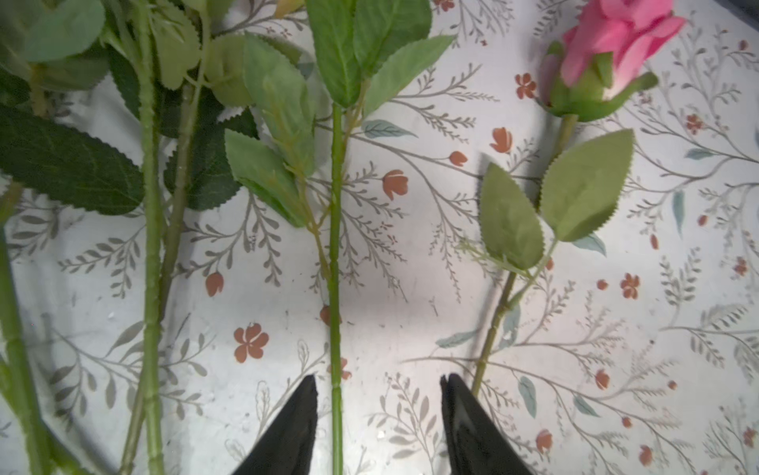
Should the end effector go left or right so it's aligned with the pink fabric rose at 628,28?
From the hand's current position, the pink fabric rose at 628,28 is to the right.
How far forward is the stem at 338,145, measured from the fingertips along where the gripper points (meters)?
The approach-axis offset between the TCP and the stem at 338,145 is 0.079 m.
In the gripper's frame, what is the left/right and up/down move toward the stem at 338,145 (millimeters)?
In the gripper's frame, pointing the fingers straight at the stem at 338,145 calls for a shift of 19 mm to the left and 66 mm up.
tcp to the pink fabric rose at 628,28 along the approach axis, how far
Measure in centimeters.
The axial distance from the jaws to the pink fabric rose at 628,28 is 9.9 cm.
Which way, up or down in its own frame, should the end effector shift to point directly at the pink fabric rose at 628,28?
To aim directly at the pink fabric rose at 628,28, the end effector must shift, in its own frame, up.
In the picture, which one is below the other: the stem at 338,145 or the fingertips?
The fingertips appear below the stem at 338,145 in the picture.
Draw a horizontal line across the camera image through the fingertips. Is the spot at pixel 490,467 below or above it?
The spot at pixel 490,467 appears below the fingertips in the camera image.
